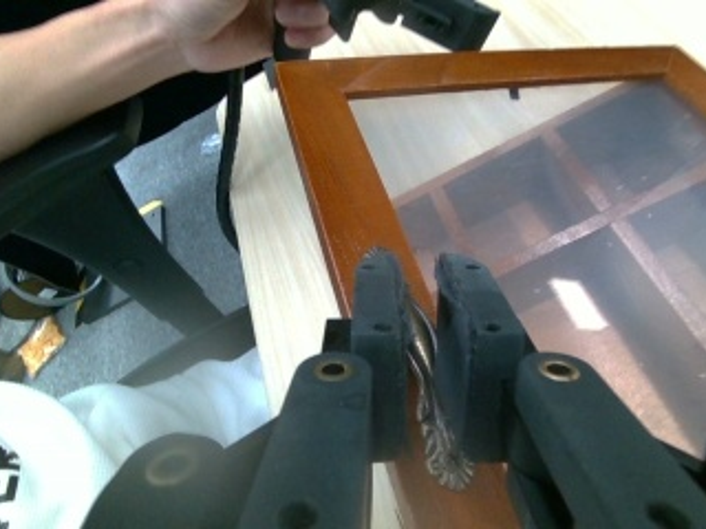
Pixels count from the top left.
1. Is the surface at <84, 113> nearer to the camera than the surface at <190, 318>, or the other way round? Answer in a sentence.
I'd say the surface at <84, 113>.
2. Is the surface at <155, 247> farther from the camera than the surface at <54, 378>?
No
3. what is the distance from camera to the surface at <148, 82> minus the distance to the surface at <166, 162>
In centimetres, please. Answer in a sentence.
I'd say -151.3 centimetres.
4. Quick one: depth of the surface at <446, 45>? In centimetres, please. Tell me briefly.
Close to 22.9 centimetres.
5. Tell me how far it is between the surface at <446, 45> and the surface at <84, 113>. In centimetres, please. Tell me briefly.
Looks like 27.0 centimetres.
